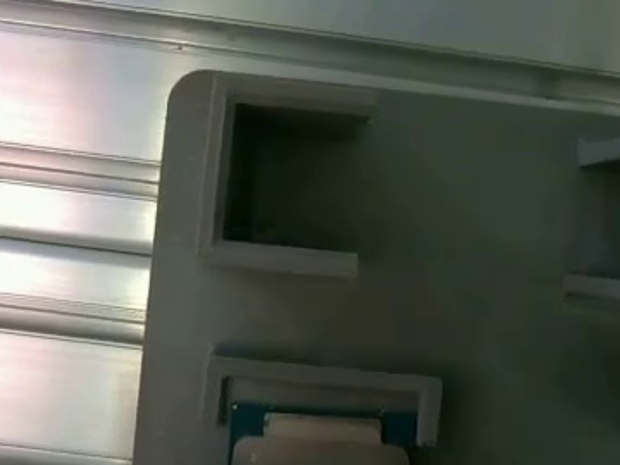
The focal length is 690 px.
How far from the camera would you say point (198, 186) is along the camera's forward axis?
0.17 meters

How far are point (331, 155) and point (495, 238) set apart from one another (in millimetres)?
47

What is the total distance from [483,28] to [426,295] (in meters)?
0.07

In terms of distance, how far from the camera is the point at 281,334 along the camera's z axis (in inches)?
6.90

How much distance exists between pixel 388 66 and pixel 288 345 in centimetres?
7.9

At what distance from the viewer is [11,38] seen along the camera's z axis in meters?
0.18

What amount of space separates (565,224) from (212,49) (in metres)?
0.10

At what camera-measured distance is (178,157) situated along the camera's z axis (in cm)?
17.4

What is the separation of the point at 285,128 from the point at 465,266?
0.06 metres

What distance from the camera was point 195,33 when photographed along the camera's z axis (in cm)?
18.0

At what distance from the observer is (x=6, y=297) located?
0.18 m

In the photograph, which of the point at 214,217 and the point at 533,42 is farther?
the point at 533,42

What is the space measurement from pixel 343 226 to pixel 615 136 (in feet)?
0.24

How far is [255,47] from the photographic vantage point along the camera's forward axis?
18.2 cm

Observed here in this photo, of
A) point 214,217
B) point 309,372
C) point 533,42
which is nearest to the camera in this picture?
point 214,217

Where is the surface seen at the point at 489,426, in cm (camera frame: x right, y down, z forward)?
(4.7, 5.1, 18.0)

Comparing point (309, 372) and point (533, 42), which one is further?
point (533, 42)

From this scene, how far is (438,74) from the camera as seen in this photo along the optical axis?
186mm

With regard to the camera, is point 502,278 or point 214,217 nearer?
point 214,217

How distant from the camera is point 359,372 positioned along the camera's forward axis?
167mm

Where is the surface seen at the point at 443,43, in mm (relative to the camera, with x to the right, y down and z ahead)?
(35, -50, 184)

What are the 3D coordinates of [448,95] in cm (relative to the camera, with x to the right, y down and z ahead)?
(3.6, -3.5, 17.9)

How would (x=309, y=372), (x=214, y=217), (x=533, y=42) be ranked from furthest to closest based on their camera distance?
(x=533, y=42) → (x=309, y=372) → (x=214, y=217)
